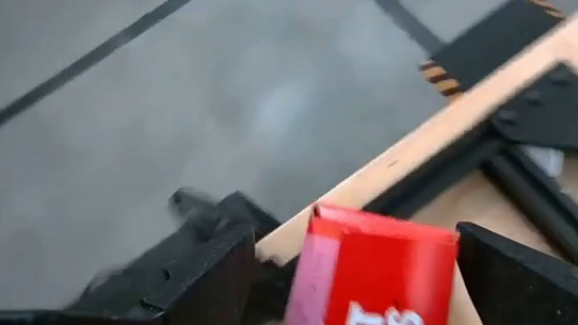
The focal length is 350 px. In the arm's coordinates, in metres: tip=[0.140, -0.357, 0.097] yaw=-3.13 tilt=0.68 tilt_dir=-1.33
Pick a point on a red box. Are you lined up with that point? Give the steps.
Red box: pixel (378, 289)
Where the gripper would land if it went straight down: (358, 236)
Offset right in the picture ≈ 0.006 m
Offset up in the picture ≈ -0.015 m
Picture right, in the arm's axes = (cos(yaw), sin(yaw)) = (cos(-3.13), sin(-3.13)) = (-1.000, -0.012)
Picture up, in the arm's axes = (-sin(yaw), cos(yaw)) = (0.012, -1.000)
Move = offset right · picture right + offset up · picture up = 0.006 · (-1.000, -0.012) + (-0.015) · (0.012, -1.000) = (-0.006, 0.015) m
Target = tip + move = (0.140, -0.357) + (-0.006, 0.015) = (0.134, -0.342) m
Length of the move = √((-0.006)² + 0.015²) = 0.016 m
Lined up (within 0.02 m)? 0.016 < 0.02, so yes
